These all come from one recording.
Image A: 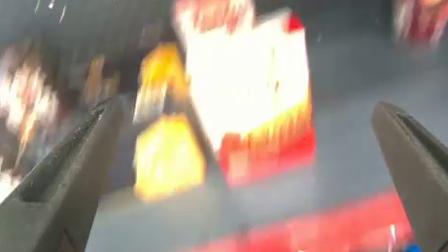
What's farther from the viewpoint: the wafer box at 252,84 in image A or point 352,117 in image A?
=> Point 352,117 in image A
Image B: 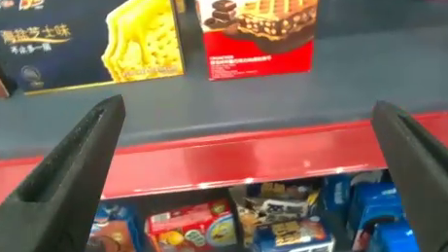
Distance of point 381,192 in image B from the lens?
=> 53 cm
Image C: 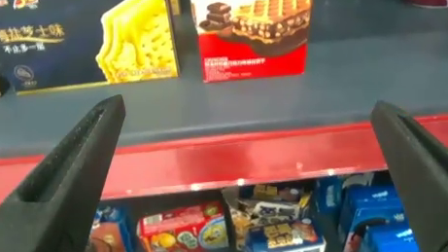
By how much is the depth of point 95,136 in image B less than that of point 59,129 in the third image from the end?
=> 22 cm
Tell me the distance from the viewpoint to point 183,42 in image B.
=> 35 cm
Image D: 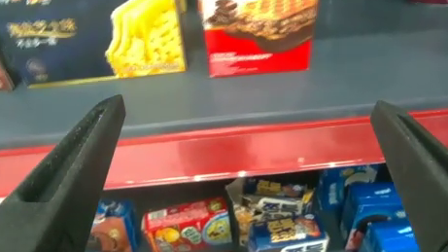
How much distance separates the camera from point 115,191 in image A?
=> 36 cm
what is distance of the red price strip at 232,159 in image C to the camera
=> 25 cm
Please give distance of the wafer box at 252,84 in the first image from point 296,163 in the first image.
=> 11 cm
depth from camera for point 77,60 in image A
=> 33 cm
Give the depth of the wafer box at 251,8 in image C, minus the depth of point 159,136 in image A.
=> -6 cm
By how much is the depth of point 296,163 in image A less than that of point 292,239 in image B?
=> 12 cm
